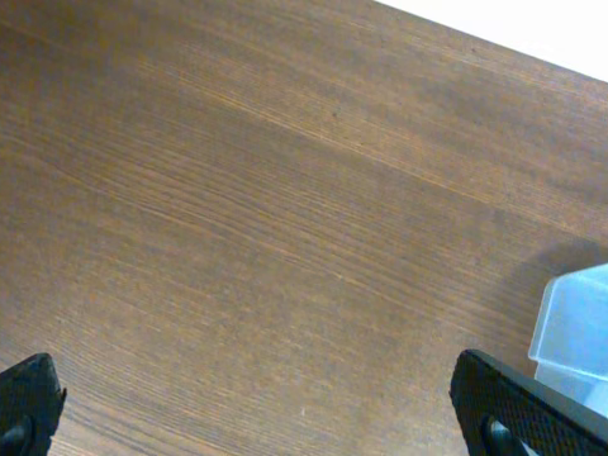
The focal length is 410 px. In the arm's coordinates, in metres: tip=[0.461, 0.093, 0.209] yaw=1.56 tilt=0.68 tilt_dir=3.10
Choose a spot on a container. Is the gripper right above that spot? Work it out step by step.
Container: at (598, 336)
Where the gripper would land: (252, 340)
Offset right in the picture ≈ 0.261 m
Offset up in the picture ≈ 0.005 m
Picture right, in the arm's axes = (cos(yaw), sin(yaw)) = (cos(1.56), sin(1.56)) = (0.011, 1.000)
Picture up, in the arm's axes = (-sin(yaw), cos(yaw)) = (-1.000, 0.011)
Move = offset right * picture right + offset up * picture up = 0.261 * (0.011, 1.000) + 0.005 * (-1.000, 0.011) = (-0.002, 0.261) m
Target = tip + move = (0.461, 0.093) + (-0.002, 0.261) = (0.459, 0.354) m
Length of the move = sqrt((-0.002)^2 + 0.261^2) = 0.261 m
Lined up (within 0.02 m)? 0.261 >= 0.02, so no
